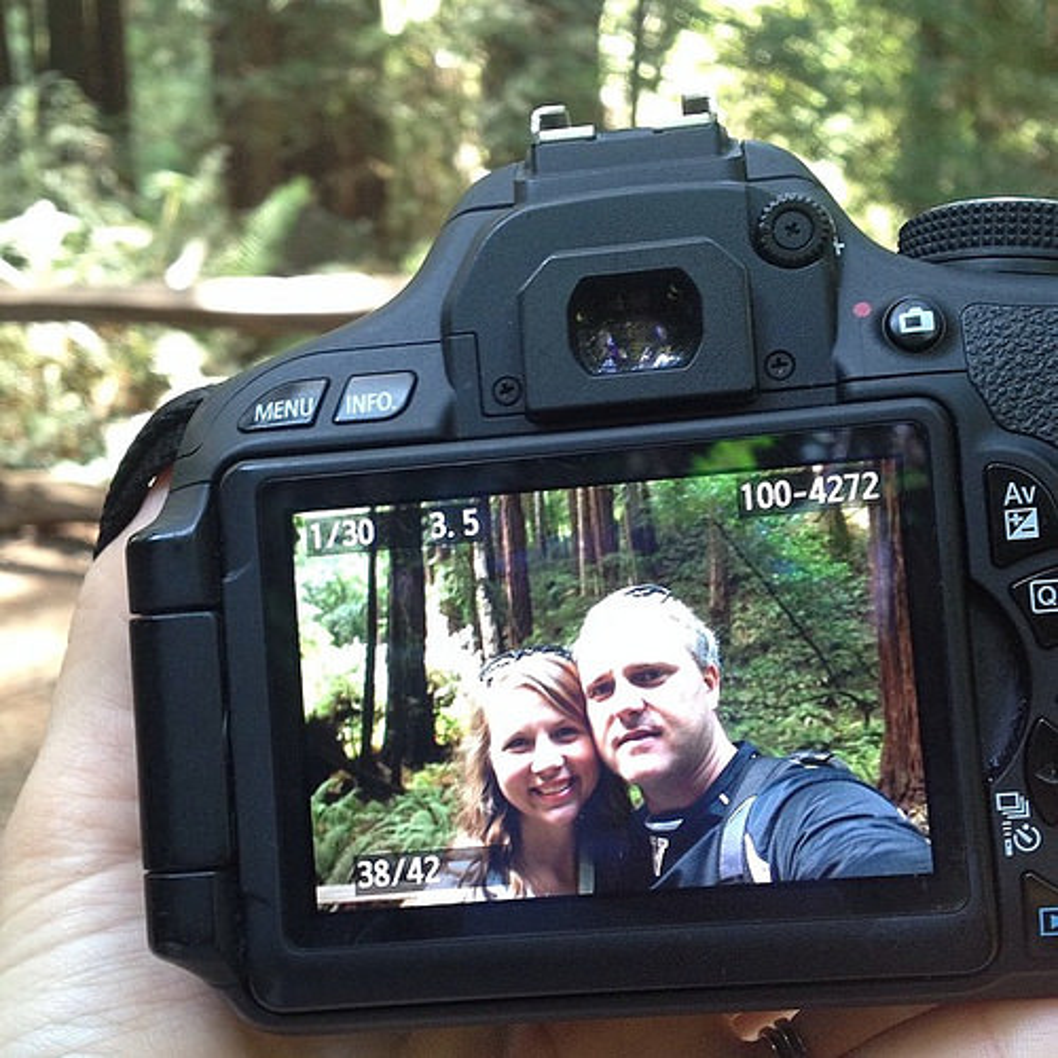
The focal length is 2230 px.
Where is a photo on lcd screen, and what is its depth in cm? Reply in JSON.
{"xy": [612, 695], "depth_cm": 22.8}
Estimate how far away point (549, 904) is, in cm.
23.0
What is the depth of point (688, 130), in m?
0.23
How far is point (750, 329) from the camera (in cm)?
22.8
